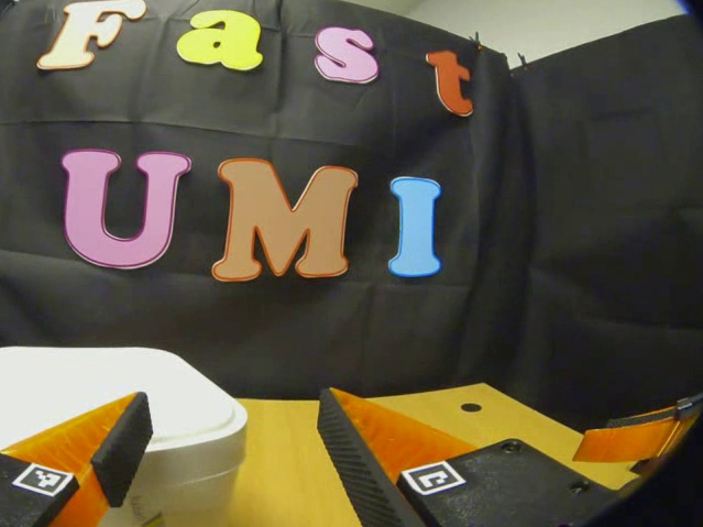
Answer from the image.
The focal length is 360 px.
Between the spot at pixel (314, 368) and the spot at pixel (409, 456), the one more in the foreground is the spot at pixel (409, 456).
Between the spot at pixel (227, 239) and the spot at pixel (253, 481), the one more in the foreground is the spot at pixel (253, 481).
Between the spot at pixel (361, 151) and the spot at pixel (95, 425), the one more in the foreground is the spot at pixel (95, 425).
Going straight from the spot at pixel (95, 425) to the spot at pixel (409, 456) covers 112 mm.
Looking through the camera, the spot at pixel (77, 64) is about 504 mm away.
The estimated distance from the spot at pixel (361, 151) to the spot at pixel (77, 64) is 759 mm.
